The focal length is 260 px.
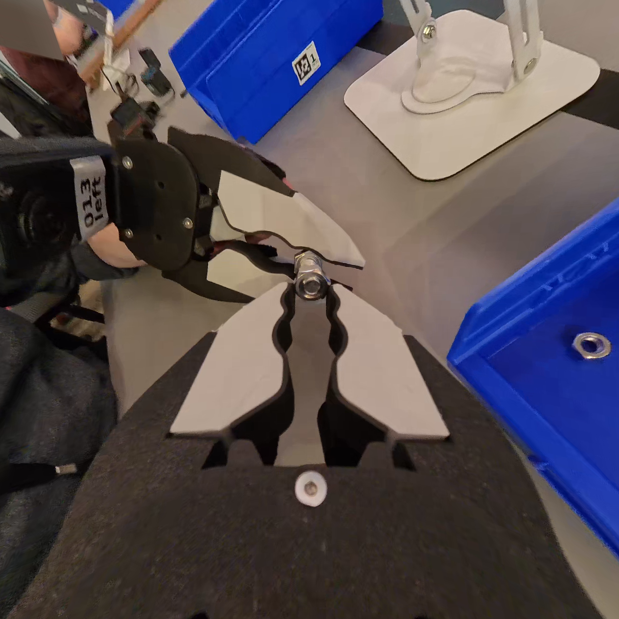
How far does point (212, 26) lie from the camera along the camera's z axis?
1.425ft

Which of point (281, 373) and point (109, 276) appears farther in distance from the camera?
point (109, 276)

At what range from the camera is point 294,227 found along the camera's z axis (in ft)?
0.471

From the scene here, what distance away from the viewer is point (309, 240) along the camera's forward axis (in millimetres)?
145

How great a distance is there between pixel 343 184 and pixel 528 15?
0.183 meters

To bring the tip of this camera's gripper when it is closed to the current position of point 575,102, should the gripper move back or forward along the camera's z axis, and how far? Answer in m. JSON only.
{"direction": "forward", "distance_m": 0.083}

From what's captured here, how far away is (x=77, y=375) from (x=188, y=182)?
32.5cm

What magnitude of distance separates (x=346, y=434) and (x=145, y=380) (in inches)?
13.56

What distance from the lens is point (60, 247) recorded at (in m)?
0.114

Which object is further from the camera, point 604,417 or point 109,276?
point 109,276

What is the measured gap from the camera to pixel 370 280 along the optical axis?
251 millimetres

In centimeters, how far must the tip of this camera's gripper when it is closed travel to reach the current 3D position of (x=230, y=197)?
6.8

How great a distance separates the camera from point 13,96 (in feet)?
4.645

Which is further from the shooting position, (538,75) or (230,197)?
(538,75)

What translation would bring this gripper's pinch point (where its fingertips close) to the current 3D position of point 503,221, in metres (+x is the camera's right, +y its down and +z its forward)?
(0.162, -0.063, 0.076)

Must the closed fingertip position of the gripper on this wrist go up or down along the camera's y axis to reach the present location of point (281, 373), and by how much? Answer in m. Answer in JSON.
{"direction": "down", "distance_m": 0.030}

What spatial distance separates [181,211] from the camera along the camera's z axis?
0.486 ft

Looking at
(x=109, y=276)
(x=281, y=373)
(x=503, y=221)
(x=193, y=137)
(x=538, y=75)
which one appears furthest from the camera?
(x=109, y=276)

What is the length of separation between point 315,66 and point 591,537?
55.5cm

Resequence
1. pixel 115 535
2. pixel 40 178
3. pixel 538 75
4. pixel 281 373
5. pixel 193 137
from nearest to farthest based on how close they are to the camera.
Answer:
1. pixel 115 535
2. pixel 281 373
3. pixel 40 178
4. pixel 193 137
5. pixel 538 75

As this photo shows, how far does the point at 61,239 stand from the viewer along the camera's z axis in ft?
0.374

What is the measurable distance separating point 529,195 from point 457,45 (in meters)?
0.222

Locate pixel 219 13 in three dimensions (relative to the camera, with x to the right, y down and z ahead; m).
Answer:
(-0.148, -0.488, 0.428)

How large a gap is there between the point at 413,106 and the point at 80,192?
0.330 metres

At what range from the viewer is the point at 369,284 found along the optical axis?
250mm

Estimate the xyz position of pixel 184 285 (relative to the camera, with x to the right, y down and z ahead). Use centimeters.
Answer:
(-8.4, -1.6, 17.4)

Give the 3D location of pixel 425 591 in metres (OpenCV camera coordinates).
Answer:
(0.017, 0.042, 0.038)
